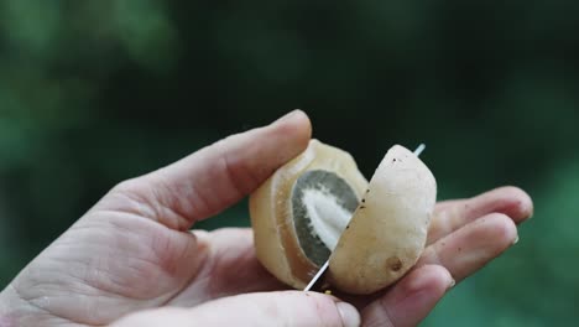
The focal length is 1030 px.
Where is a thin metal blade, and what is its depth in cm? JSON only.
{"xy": [327, 263], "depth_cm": 31.6}
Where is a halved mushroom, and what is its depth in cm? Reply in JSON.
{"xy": [329, 209], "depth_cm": 34.7}
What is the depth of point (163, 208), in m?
0.35
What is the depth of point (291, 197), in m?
0.34
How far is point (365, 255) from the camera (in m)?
0.30
